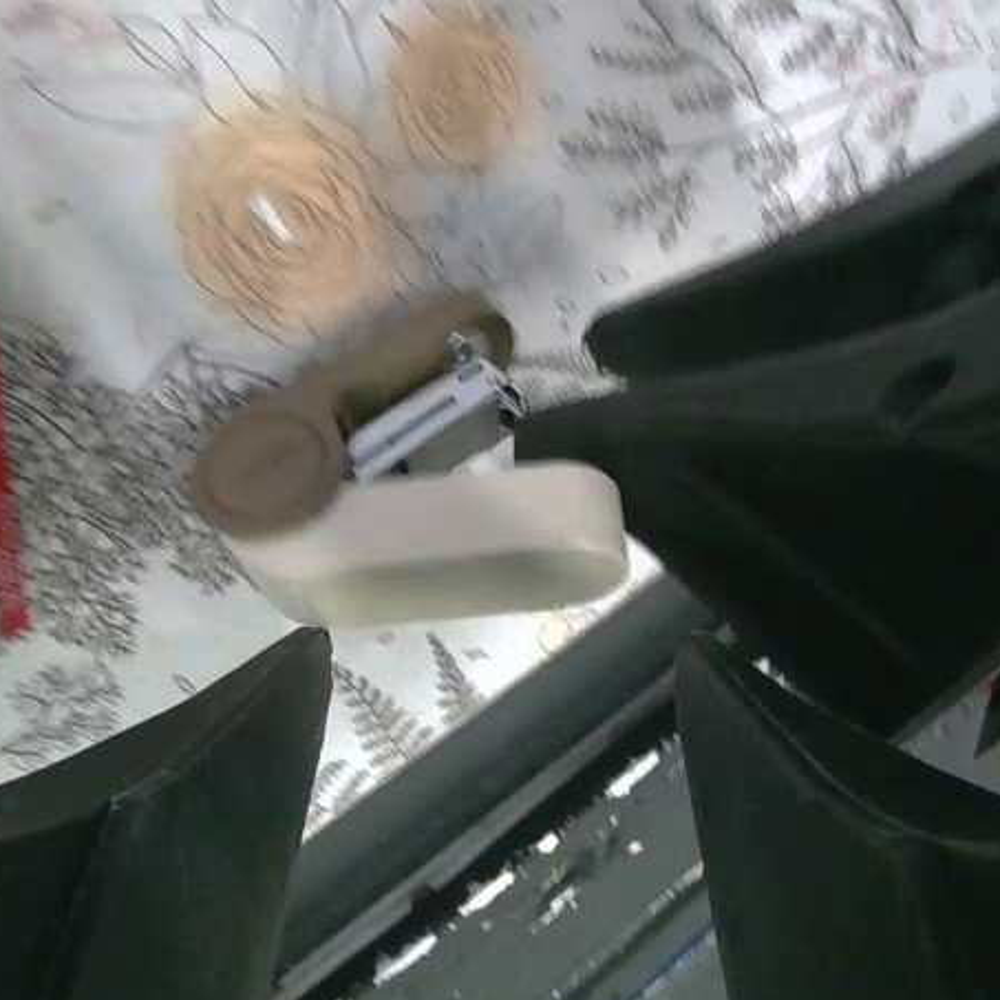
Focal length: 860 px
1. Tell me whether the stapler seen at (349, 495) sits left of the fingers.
Yep.
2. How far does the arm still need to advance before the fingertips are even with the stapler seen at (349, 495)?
Roughly 1cm.
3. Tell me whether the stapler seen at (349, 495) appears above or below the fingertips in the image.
Above.
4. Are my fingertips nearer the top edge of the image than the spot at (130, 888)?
Yep.
